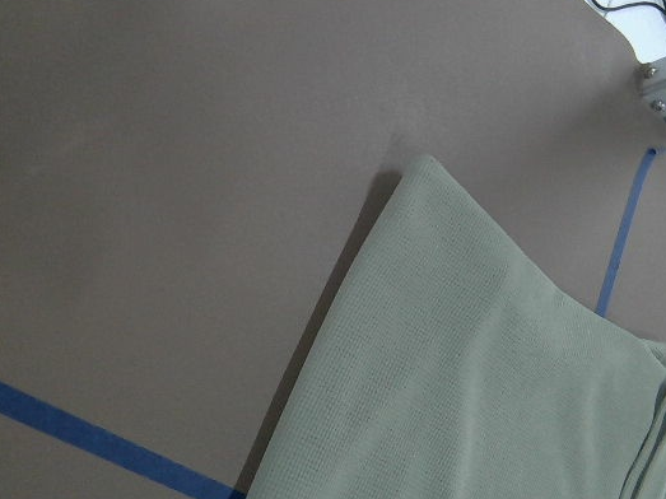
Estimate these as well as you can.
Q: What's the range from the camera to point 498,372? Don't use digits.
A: Thirty-five centimetres
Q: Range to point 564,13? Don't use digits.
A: Forty-two centimetres
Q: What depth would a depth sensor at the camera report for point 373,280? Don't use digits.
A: Thirty-one centimetres
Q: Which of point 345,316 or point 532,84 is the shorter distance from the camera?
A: Point 345,316
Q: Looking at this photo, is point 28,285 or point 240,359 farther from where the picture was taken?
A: Point 240,359
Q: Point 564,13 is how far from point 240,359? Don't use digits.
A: Thirty-four centimetres
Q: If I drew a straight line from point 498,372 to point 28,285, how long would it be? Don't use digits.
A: Twenty-five centimetres
